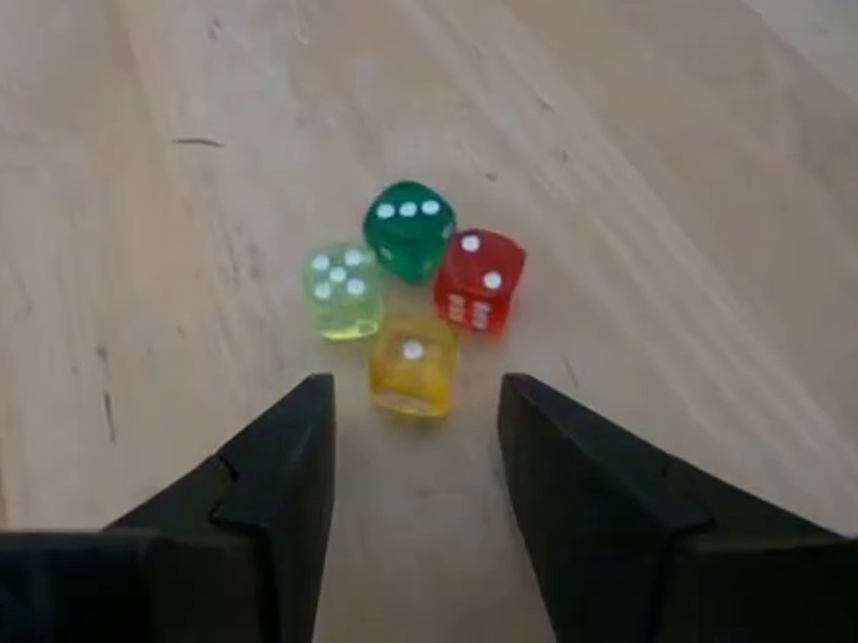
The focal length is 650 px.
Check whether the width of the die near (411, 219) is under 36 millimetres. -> yes
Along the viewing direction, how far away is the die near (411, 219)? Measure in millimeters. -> 118
